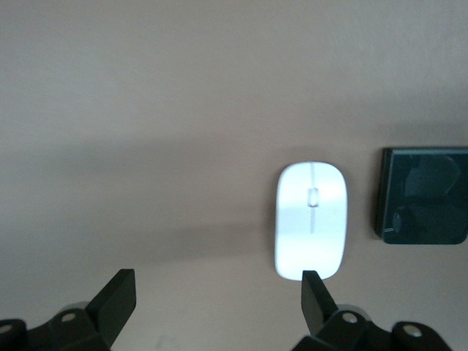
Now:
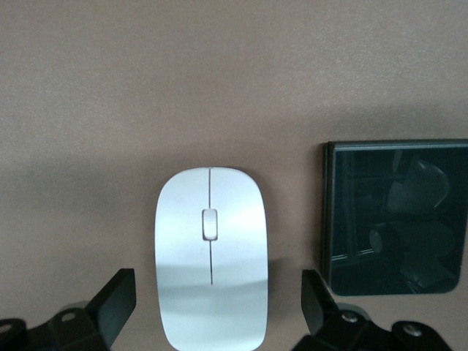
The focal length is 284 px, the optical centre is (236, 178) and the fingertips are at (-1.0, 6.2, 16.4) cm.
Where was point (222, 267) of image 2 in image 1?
[318, 223]
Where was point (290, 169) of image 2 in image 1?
[361, 163]
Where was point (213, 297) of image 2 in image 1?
[312, 240]
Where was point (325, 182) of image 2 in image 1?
[383, 172]
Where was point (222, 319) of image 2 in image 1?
[316, 253]
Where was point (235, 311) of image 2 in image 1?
[324, 249]
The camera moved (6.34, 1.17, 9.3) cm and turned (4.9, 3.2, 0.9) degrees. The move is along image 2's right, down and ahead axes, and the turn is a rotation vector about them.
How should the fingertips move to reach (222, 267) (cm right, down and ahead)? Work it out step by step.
Match in image 1: (318, 223)
Lens distortion: small
Corrected for the turn = (318, 223) rotated by (-4.9, -3.2, -0.9) degrees = (303, 246)
Disparity in x = 303 − 222 = 81 px
Pixels from centre = 303 − 236 = 67 px
Depth = (focal length × move right − pixels from centre × move ahead) / disparity = (284 × 6.34 − 67 × 9.3) / 81 = (1800.56 − 623.1) / 81 = 1177.46 / 81 = 14.5 cm
Right of the camera = (x − centre x) × depth / focal length = (222 − 236) × 14.5 / 284 = -0.7 cm
Down from the camera = (y − centre y) × depth / focal length = (267 − 178) × 14.5 / 284 = 4.5 cm
Offset = (right, down, depth) − fingertips = (-0.7, 4.5, 14.5) − (-1.0, 6.2, 16.4) = (0.3, -1.7, -1.9) cm
Would closing now pinch that exact spot? maybe
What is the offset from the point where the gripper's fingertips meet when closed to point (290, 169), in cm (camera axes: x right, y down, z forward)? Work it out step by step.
Match in image 1: (361, 163)
Lens distortion: small
Corrected for the turn = (361, 163) rotated by (-4.9, -3.2, -0.9) degrees = (342, 186)
Disparity in x = 342 − 290 = 52 px
Pixels from centre = 342 − 236 = 106 px
Depth = (focal length × move right − pixels from centre × move ahead) / disparity = (284 × 6.34 − 106 × 9.3) / 52 = (1800.56 − 985.8) / 52 = 814.76 / 52 = 15.7 cm
Right of the camera = (x − centre x) × depth / focal length = (290 − 236) × 15.7 / 284 = 3.0 cm
Down from the camera = (y − centre y) × depth / focal length = (169 − 178) × 15.7 / 284 = -0.5 cm
Offset = (right, down, depth) − fingertips = (3.0, -0.5, 15.7) − (-1.0, 6.2, 16.4) = (4.0, -6.7, -0.7) cm
Would closing now pinch that exact spot? no
